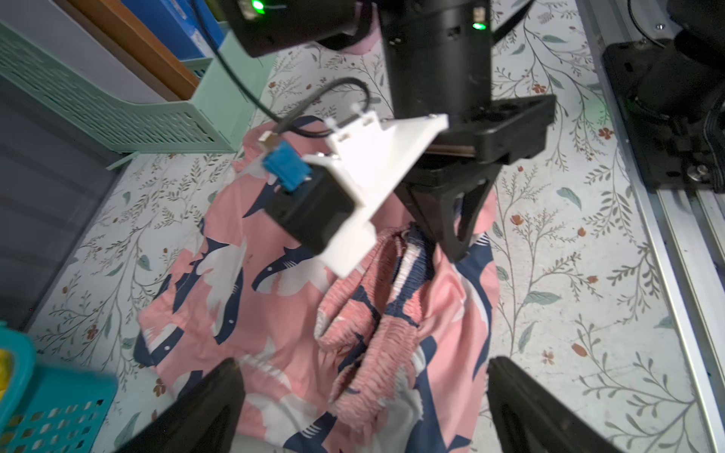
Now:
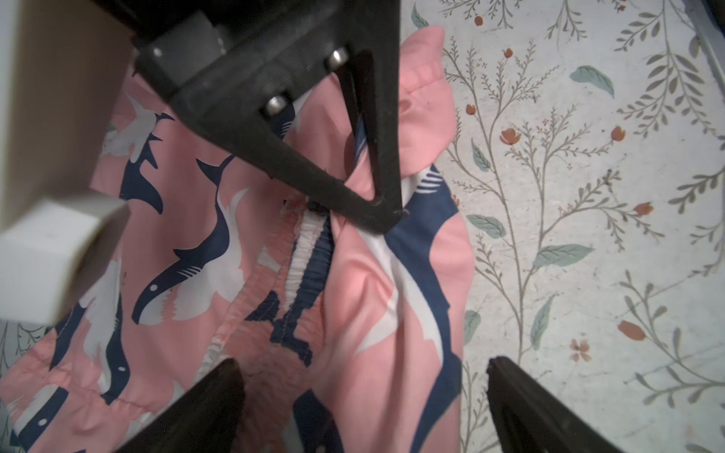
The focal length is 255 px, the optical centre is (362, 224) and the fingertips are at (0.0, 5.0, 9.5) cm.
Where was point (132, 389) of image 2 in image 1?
[235, 337]
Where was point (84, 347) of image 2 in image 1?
[206, 301]
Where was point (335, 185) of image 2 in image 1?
[448, 232]
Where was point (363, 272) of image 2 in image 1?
[451, 281]
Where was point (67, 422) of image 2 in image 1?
[187, 351]
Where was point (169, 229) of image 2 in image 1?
[282, 233]
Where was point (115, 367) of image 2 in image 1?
[227, 319]
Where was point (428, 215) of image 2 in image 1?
[480, 257]
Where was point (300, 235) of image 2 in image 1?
[405, 256]
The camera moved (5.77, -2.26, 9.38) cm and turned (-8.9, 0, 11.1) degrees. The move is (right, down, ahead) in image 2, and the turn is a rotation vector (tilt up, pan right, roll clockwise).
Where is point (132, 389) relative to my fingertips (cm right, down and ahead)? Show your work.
Match in image 1: (235, 337)
Lens distortion: small
Without the rotation = (235, 337) rotated by (8.9, 0, -11.1) degrees = (262, 313)
Shift in x = 262 - 132 = 130 px
Pixels from centre = 262 - 362 = -100 px
Depth = (focal length * move right - pixels from centre * move ahead) / shift = (255 * 5.77 - (-100) * 9.38) / 130 = (1471.35 - (-938)) / 130 = 2409.35 / 130 = 18.5 cm
Right of the camera ≈ -16.8 cm
Down from the camera ≈ 11.3 cm
From the fingertips = (right, down, depth) - fingertips = (-16.8, 11.3, 18.5) - (0.0, 5.0, 9.5) = (-16.8, 6.3, 9.0) cm
Would the fingertips close on that exact spot? no
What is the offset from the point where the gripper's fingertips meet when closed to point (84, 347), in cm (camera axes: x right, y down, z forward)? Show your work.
Match in image 1: (206, 301)
Lens distortion: small
Without the rotation = (206, 301) rotated by (8.9, 0, -11.1) degrees = (226, 287)
Shift in x = 226 - 84 = 142 px
Pixels from centre = 226 - 362 = -136 px
Depth = (focal length * move right - pixels from centre * move ahead) / shift = (255 * 5.77 - (-136) * 9.38) / 142 = (1471.35 - (-1275.68)) / 142 = 2747.03 / 142 = 19.3 cm
Right of the camera ≈ -21.2 cm
Down from the camera ≈ 8.8 cm
From the fingertips = (right, down, depth) - fingertips = (-21.2, 8.8, 19.3) - (0.0, 5.0, 9.5) = (-21.2, 3.8, 9.8) cm
Would the fingertips close on that exact spot? no
